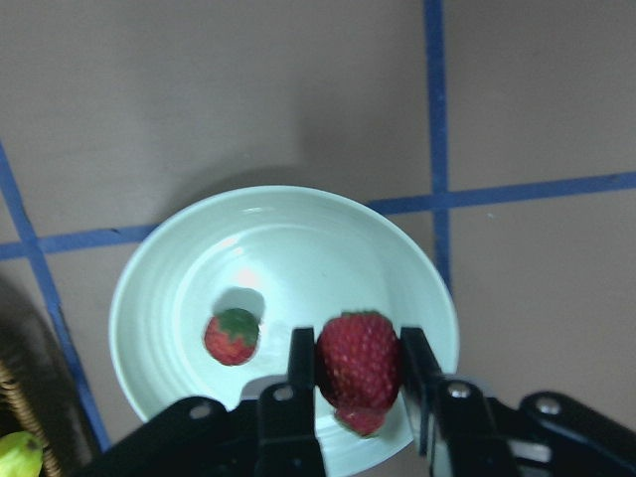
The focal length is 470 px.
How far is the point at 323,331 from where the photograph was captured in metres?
0.15

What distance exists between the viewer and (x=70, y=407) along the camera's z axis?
0.31 meters

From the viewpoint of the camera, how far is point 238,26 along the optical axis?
23.2 centimetres

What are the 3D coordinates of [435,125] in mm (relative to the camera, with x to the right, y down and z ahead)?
(60, -60, 252)

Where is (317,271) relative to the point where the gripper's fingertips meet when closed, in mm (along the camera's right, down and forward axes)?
(-16, -18, 115)

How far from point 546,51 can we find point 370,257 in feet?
0.47

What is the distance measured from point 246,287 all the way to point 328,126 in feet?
0.34

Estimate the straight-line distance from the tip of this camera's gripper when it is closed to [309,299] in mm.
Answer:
123

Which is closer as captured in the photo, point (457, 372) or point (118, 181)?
point (118, 181)

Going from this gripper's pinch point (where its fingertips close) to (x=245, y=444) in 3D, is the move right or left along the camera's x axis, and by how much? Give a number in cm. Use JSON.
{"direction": "left", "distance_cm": 2.9}

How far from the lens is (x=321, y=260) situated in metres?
0.27

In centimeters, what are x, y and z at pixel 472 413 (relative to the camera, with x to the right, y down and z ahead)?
(3.1, 3.8, 10.0)

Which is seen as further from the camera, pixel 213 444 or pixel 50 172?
pixel 50 172

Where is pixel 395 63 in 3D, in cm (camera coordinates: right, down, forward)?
(3.6, -9.0, 24.0)

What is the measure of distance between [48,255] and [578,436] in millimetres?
280

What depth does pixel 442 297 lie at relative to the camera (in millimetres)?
261

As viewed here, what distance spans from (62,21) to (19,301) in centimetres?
16.5

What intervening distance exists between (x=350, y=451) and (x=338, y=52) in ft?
0.80

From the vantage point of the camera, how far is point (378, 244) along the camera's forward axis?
258 millimetres

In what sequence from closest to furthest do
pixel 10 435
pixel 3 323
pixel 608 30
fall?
pixel 608 30, pixel 10 435, pixel 3 323

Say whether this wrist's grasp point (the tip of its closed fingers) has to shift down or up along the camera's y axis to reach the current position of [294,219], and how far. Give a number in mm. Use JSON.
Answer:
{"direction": "up", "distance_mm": 48}

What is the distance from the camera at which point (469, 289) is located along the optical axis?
287 mm

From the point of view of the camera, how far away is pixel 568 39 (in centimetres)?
23.9

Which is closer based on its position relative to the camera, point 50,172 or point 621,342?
point 50,172

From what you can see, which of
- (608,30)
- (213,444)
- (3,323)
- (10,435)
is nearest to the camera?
(213,444)

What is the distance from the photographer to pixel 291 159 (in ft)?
0.84

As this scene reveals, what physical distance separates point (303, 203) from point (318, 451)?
0.572 ft
